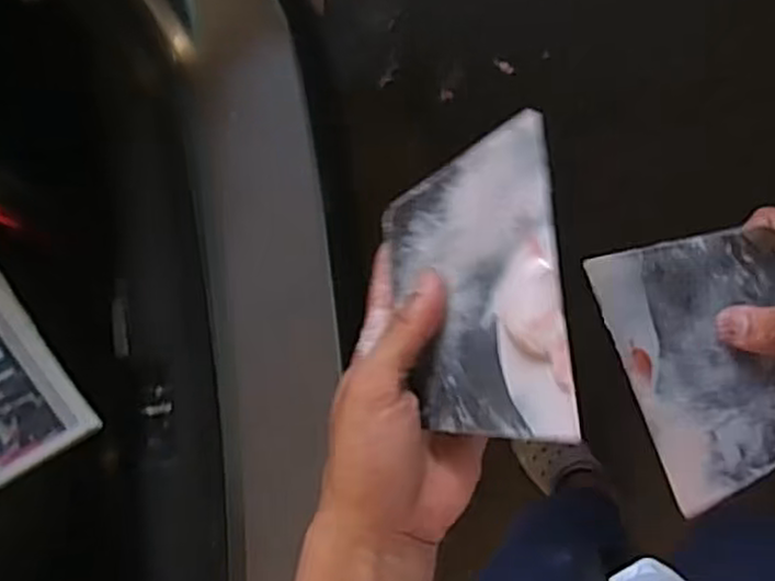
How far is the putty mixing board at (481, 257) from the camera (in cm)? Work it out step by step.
Endpoints: (525, 110), (565, 445)
Physical size ≈ 15.9 cm
Apparent size = sqrt((565 - 525)^2 + (445 - 110)^2) = 337 px
Focal length ≈ 800 px
Distance from the camera = focal length * physical size / apparent size = 800 * 15.9 / 337 = 37.7 cm
